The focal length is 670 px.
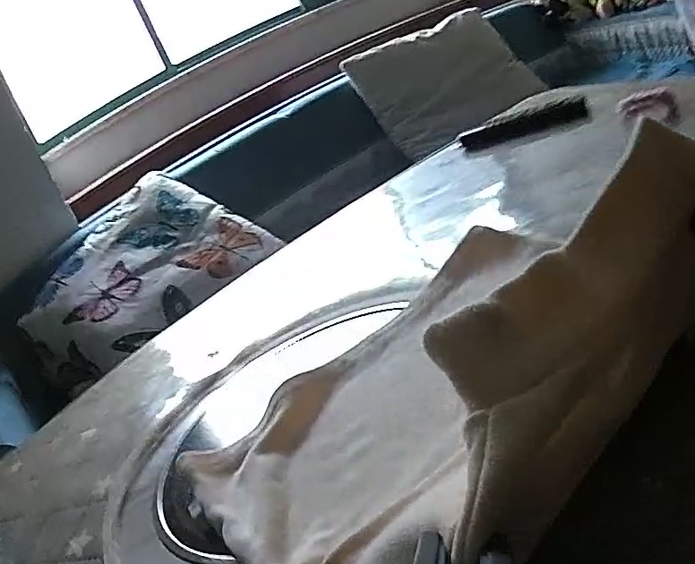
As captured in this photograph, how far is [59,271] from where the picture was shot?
1.765 m

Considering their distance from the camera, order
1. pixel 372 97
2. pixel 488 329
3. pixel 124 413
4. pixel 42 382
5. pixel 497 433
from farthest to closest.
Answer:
pixel 372 97, pixel 42 382, pixel 124 413, pixel 488 329, pixel 497 433

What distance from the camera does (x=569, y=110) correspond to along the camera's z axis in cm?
75.9

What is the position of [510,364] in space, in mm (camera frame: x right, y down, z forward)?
(47, 24, 189)

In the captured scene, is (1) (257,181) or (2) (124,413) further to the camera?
(1) (257,181)

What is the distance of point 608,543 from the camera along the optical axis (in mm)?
223

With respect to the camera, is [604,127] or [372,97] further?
[372,97]

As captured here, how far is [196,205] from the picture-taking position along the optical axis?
185.4 centimetres

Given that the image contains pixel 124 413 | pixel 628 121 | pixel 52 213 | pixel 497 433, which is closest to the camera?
pixel 497 433

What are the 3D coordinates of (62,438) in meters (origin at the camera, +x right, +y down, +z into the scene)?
(-0.283, 0.140, 0.599)

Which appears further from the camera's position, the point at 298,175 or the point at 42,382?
the point at 298,175

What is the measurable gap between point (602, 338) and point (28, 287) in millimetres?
1931

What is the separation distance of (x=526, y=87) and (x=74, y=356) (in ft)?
5.627

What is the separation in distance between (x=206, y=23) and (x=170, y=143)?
0.782m

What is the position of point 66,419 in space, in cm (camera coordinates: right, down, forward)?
(-29.5, 13.0, 64.2)

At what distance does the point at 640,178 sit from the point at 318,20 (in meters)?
2.985

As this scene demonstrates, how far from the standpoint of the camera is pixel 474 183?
0.675m

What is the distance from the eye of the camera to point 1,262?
6.272 feet

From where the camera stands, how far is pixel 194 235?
1789 mm

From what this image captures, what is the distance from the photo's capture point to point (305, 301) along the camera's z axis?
591 millimetres

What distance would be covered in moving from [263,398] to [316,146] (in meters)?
1.799

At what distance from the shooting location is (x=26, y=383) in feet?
5.690

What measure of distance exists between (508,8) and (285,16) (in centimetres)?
108.4
